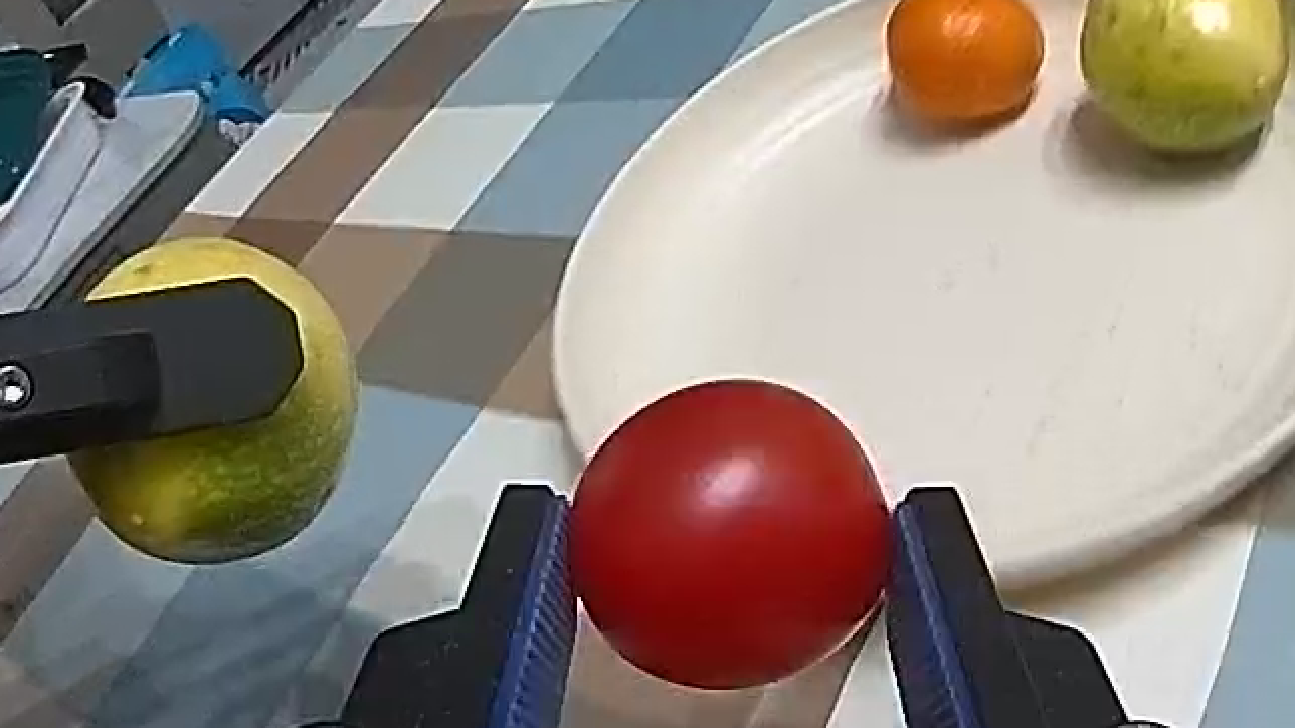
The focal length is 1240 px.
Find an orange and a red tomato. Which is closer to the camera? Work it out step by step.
Orange: at (964, 35), depth ~ 27.5 cm
Red tomato: at (728, 523), depth ~ 10.4 cm
Comparison: 10.4 < 27.5
Answer: red tomato
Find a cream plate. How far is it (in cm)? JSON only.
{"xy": [1064, 324], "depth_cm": 23.6}
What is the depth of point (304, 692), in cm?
24.1
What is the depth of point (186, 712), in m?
0.248
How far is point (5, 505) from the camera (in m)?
0.347
